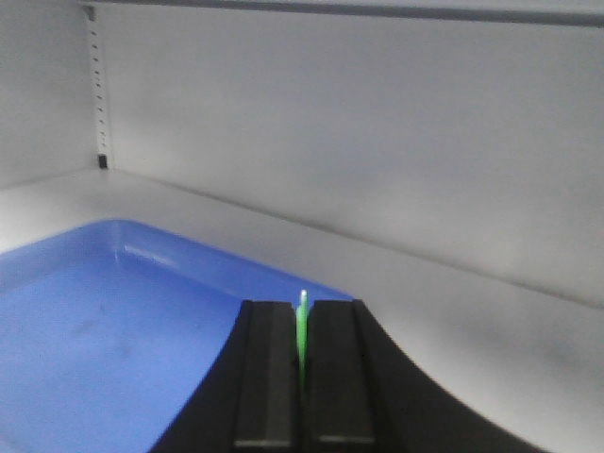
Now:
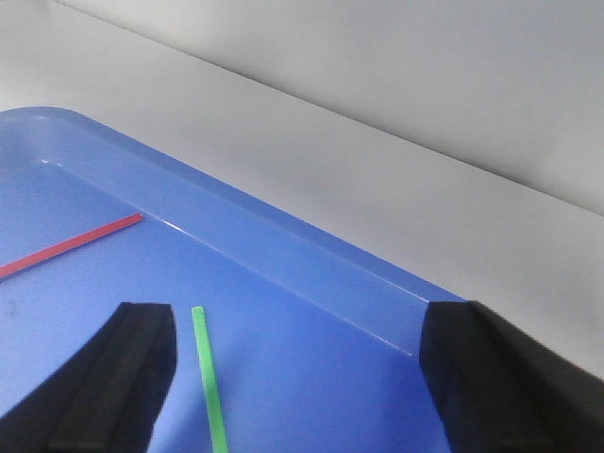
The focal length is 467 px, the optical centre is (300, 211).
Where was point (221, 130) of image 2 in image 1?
[218, 226]
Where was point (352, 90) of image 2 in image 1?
[301, 197]
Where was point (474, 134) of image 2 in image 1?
[375, 216]
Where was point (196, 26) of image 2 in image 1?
[205, 170]
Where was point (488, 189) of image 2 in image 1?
[389, 249]
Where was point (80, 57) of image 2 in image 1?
[131, 193]
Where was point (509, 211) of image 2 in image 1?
[400, 260]
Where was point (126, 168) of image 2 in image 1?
[161, 237]
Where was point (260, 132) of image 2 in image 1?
[244, 226]
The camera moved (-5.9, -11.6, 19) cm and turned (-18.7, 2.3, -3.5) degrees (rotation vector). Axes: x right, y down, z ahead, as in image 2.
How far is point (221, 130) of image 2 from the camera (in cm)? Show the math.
Same point in image 1: (218, 226)
Lens distortion: small
Without the rotation = (218, 226) rotated by (18.7, -2.3, 3.5) degrees = (198, 63)
Shift in y = 63 - 130 = -67 px
Pixels from centre = 63 - 211 = -148 px
Depth = (focal length * move down - pixels from centre * move ahead) / shift = (467 * (-11.6) - (-148) * 19) / (-67) = (-5417.2 - (-2812)) / (-67) = -2605.2 / (-67) = 38.9 cm
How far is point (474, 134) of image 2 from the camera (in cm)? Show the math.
Same point in image 1: (375, 216)
Lens distortion: small
Without the rotation = (375, 216) rotated by (18.7, -2.3, 3.5) degrees = (363, 63)
Shift in x = 363 - 474 = -111 px
Pixels from centre = 363 - 300 = 63 px
Depth = (focal length * move right - pixels from centre * move ahead) / shift = (467 * (-5.9) - 63 * 19) / (-111) = (-2755.3 - 1197) / (-111) = -3952.3 / (-111) = 35.6 cm
